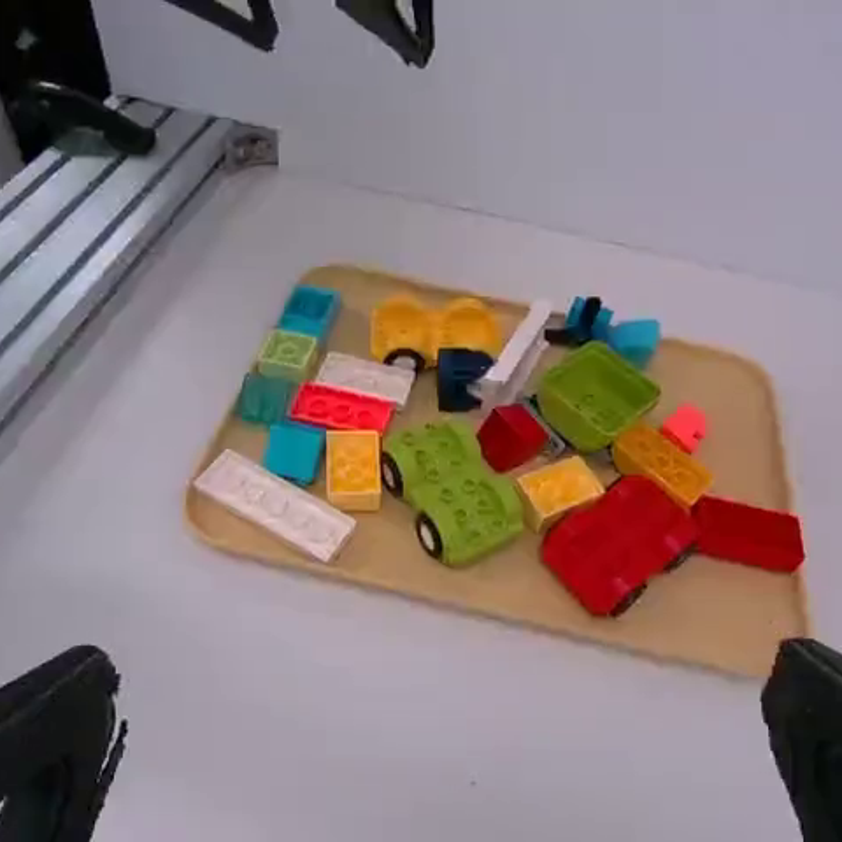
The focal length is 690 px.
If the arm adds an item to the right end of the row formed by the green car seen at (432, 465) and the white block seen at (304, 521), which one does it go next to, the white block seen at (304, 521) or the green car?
the green car

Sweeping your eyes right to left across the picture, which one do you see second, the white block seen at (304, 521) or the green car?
the white block

